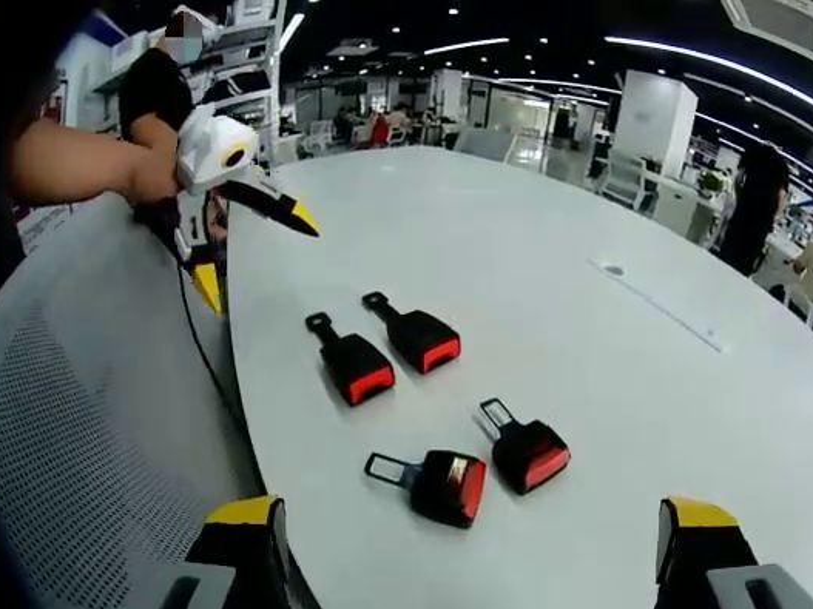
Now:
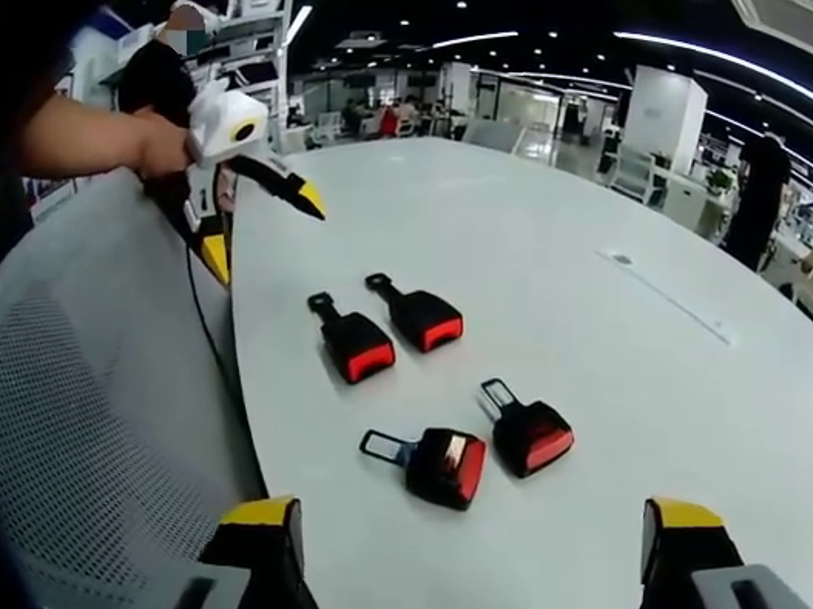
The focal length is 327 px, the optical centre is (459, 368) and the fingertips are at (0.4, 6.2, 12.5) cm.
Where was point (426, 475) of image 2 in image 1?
[430, 497]
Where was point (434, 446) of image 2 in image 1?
[437, 468]
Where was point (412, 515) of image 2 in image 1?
[417, 535]
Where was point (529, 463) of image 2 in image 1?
[528, 481]
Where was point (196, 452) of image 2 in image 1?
[198, 475]
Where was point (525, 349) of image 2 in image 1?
[521, 366]
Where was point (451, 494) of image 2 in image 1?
[454, 514]
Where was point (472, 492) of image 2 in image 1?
[474, 511]
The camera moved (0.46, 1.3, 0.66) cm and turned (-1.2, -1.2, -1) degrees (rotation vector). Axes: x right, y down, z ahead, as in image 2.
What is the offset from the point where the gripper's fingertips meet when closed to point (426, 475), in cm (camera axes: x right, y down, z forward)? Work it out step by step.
In image 1: (430, 497)
Lens distortion: too large to triangulate
Estimated depth ≈ 21.2 cm
Right of the camera ≈ -2.2 cm
Down from the camera ≈ 7.2 cm
Offset = (right, down, depth) − fingertips = (-2.2, 7.2, 21.2) − (0.4, 6.2, 12.5) = (-2.6, 1.0, 8.7) cm
Would closing now pinch that exact spot? no
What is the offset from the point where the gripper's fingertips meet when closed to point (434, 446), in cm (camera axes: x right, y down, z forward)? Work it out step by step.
In image 1: (437, 468)
Lens distortion: too large to triangulate
Estimated depth ≈ 22.4 cm
Right of the camera = (x − centre x) × depth / focal length = (434 − 459) × 22.4 / 327 = -1.7 cm
Down from the camera = (y − centre y) × depth / focal length = (446 − 368) × 22.4 / 327 = 5.3 cm
Offset = (right, down, depth) − fingertips = (-1.7, 5.3, 22.4) − (0.4, 6.2, 12.5) = (-2.1, -0.9, 9.9) cm
Would closing now pinch that exact spot? no
